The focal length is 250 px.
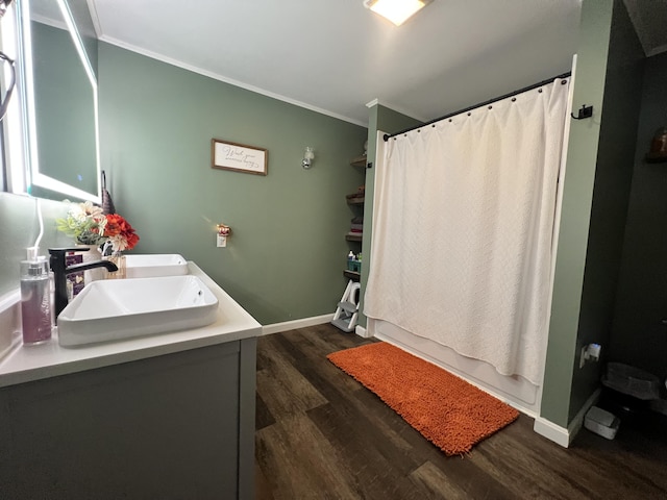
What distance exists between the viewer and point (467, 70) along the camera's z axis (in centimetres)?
186

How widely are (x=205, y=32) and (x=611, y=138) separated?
7.98ft

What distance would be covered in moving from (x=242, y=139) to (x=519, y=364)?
2688mm

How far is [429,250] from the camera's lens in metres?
2.02

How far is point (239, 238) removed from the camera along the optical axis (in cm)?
231

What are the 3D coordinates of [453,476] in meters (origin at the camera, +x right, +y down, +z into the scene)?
(0.55, 1.03, 1.14)

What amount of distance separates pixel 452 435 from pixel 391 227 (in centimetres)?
158

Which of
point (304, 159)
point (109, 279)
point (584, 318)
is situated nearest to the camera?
point (109, 279)

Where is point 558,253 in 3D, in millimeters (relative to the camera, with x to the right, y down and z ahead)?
(1187, 19, 1325)

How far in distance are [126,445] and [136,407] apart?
9 cm

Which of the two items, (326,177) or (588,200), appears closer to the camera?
(588,200)

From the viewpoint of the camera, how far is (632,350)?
5.52 ft

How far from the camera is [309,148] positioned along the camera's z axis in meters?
2.55

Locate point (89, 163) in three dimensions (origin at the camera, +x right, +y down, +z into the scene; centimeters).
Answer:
(-143, -51, 146)

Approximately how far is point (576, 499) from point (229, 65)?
319 cm

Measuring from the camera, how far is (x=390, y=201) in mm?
2357

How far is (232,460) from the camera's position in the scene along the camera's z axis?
0.77m

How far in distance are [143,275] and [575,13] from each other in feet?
8.86

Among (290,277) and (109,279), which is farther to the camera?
(290,277)

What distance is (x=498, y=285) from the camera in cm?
162

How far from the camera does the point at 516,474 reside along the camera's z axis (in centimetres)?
115

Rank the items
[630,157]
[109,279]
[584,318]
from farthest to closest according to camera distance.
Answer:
[630,157], [584,318], [109,279]

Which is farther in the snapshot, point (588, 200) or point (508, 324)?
point (508, 324)
